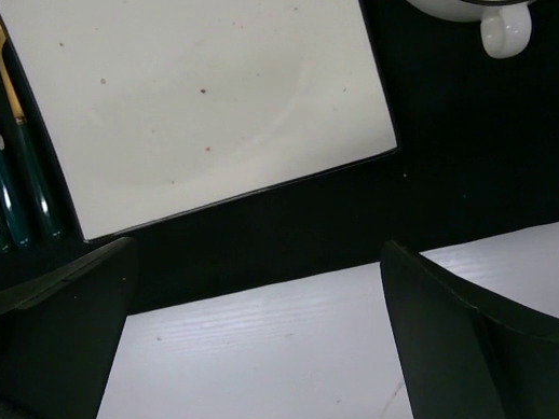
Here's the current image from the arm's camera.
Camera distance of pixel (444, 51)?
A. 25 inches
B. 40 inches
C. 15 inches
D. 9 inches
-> D
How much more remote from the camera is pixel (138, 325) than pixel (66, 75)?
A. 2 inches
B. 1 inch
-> A
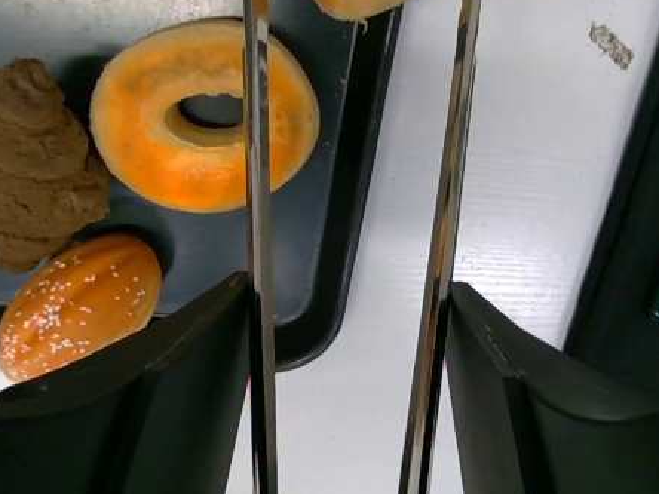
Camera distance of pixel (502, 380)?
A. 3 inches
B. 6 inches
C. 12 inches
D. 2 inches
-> A
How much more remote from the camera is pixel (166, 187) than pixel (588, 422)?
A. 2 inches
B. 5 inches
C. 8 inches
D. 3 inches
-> C
